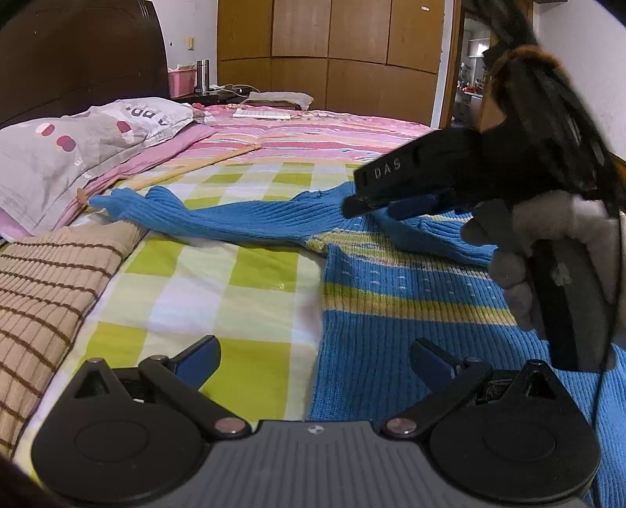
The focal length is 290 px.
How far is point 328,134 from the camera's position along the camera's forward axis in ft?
2.375

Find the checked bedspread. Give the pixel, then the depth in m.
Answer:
(219, 297), 0.219 m

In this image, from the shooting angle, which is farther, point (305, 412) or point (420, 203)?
point (420, 203)

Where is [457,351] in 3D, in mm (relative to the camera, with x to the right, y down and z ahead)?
(101, 56, 183)

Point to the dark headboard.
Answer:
[78,63]

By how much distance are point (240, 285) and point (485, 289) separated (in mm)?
215

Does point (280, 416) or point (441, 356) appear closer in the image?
point (441, 356)

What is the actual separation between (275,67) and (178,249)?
6.913ft

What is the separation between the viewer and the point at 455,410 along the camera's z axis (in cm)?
6.6

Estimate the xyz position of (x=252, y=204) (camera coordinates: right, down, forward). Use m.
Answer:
(-0.070, -0.075, 0.317)

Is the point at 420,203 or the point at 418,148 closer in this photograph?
the point at 418,148

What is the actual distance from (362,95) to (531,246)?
2.181 metres

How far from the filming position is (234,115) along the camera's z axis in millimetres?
905

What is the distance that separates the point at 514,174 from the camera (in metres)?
0.108

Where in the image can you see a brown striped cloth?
(43, 285)

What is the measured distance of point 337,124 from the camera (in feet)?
2.721

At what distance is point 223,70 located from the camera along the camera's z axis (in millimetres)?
1774

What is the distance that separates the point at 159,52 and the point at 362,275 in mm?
1378

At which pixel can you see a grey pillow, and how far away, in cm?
(78, 149), 32.5 cm

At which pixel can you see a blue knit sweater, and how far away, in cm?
(411, 305), 21.8 cm

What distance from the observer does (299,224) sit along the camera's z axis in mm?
294

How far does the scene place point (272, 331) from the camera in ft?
0.650
